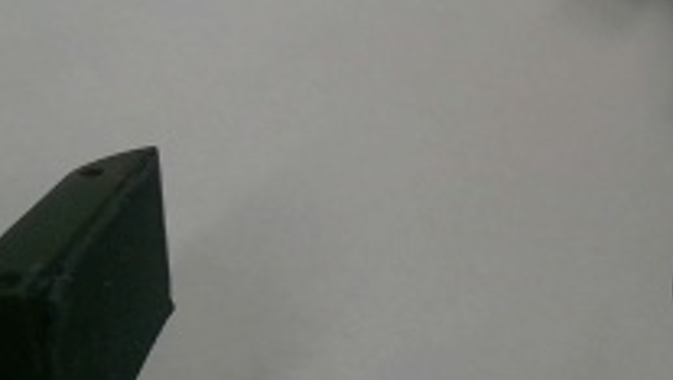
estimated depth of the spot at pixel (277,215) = 195 millimetres.
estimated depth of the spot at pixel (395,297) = 193 millimetres.
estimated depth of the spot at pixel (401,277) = 198 millimetres.
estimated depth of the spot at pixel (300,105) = 221 millimetres.
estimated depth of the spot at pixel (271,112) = 215 millimetres.
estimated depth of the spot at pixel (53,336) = 68 millimetres.
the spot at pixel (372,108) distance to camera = 231 millimetres.
